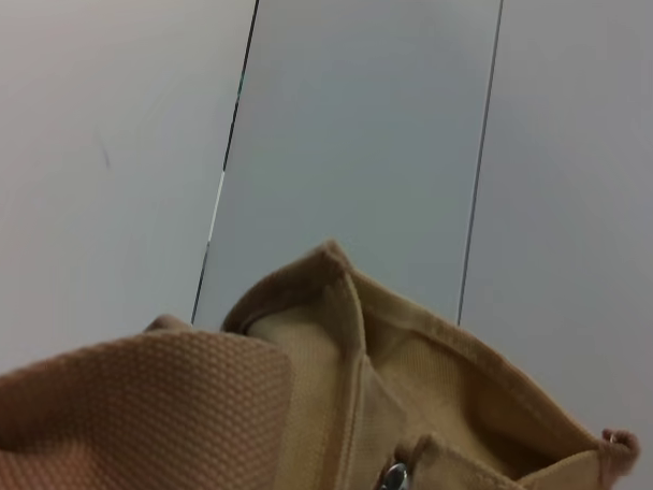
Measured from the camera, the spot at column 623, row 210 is 0.527 m away.
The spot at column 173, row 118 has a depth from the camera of 0.812 m.
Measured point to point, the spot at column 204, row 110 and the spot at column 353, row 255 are 0.315 m apart.
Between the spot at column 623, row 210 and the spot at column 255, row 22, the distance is 0.568 m.
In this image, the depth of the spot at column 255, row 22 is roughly 0.894 m.
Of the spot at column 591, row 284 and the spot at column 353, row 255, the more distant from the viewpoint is the spot at column 353, row 255.
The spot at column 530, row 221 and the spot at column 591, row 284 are 0.077 m apart.
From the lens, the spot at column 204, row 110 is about 0.847 m away.
